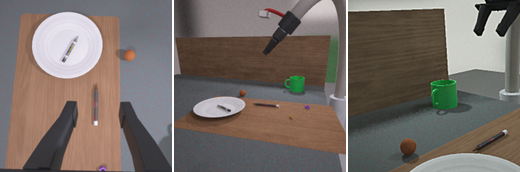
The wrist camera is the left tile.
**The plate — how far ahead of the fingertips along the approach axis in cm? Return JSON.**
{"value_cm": 32.6}

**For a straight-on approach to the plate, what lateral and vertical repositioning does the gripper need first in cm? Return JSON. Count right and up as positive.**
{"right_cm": -13.2, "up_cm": 1.1}

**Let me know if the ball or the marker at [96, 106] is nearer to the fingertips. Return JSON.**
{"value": "marker"}

